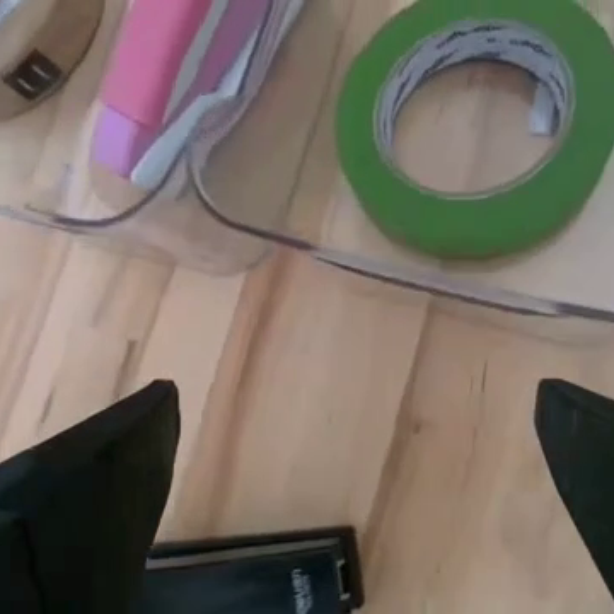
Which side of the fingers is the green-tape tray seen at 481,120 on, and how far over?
right: 6.6 cm
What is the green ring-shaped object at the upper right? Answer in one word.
Tape
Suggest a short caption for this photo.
A gripper hovers over a wooden surface with a clear organizer and a roll of green tape.
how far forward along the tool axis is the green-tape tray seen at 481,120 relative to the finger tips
17.1 cm
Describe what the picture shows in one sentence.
Two dark gripper fingers reach in from the sides above a light wooden surface, with clear plastic compartments holding a roll of green tape and a pink and purple item at the top, and a dark box-like object at the bottom.
